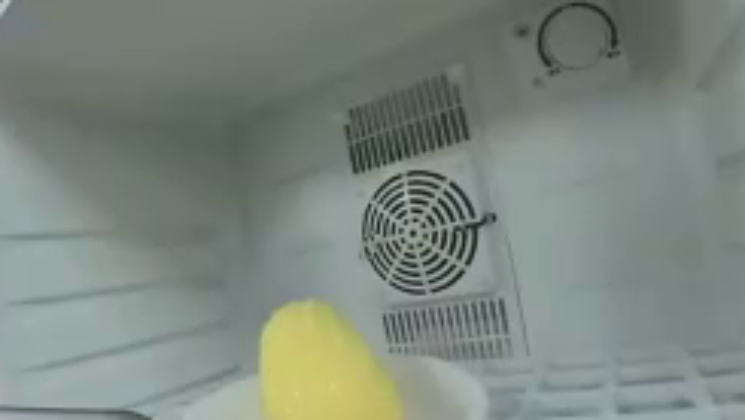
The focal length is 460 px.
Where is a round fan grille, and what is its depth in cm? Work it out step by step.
Pixel: (421, 220)
Endpoints: (393, 287), (446, 181)
Size in the image = √((446 − 393)² + (287 − 181)²) = 119 px
Actual size ≈ 7.8 cm
Depth = focal length × actual size / size in the image = 460 × 7.8 / 119 = 30.2 cm
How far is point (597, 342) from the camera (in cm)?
24.3
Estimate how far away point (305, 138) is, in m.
0.34
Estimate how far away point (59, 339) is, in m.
0.26
